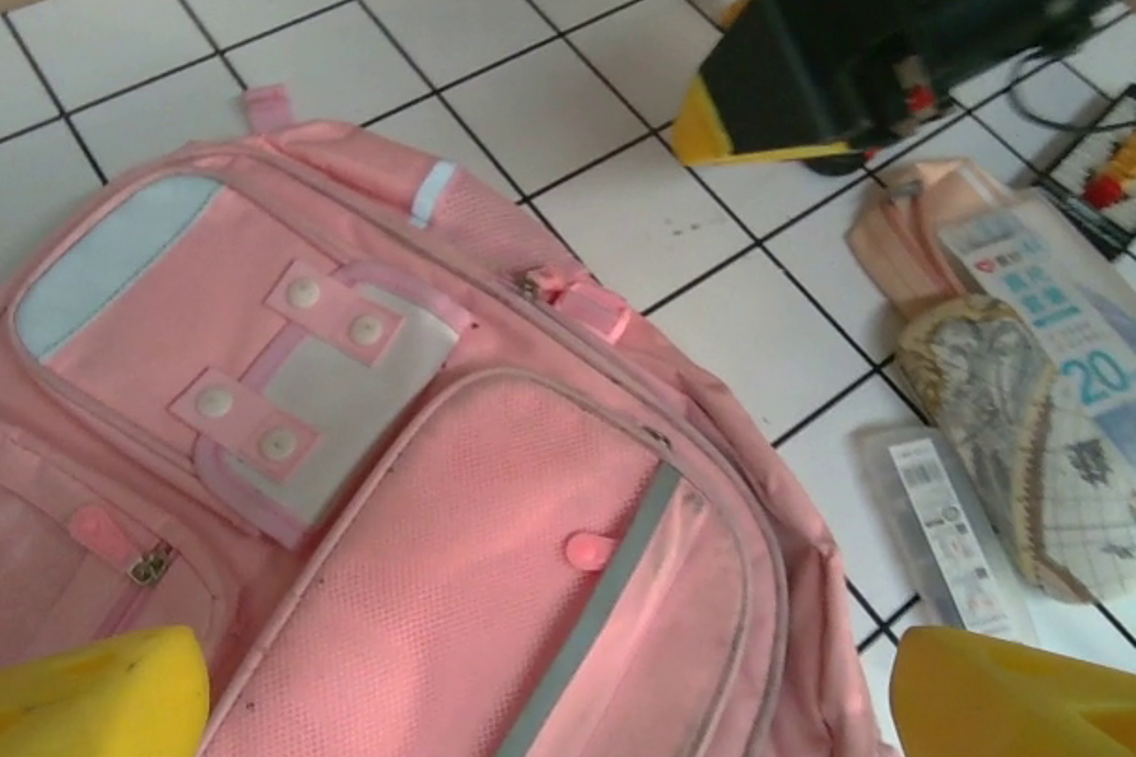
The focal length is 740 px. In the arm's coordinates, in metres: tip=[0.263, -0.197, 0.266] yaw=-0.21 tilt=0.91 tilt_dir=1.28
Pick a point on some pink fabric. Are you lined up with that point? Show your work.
Pink fabric: at (503, 580)
Going straight down, the gripper lands at: (488, 714)
Offset right in the picture ≈ 0.004 m
Offset up in the picture ≈ 0.045 m
Picture right, in the arm's axes = (cos(yaw), sin(yaw)) = (cos(-0.21), sin(-0.21)) = (0.978, -0.208)
Picture up, in the arm's axes = (-sin(yaw), cos(yaw)) = (0.208, 0.978)
Move = offset right · picture right + offset up · picture up = 0.004 · (0.978, -0.208) + 0.045 · (0.208, 0.978) = (0.013, 0.043) m
Goal = tip + move = (0.263, -0.197) + (0.013, 0.043) = (0.276, -0.154) m
Distance to move = √(0.013² + 0.043²) = 0.045 m
Lined up (within 0.02 m)? 0.045 ≥ 0.02, so no
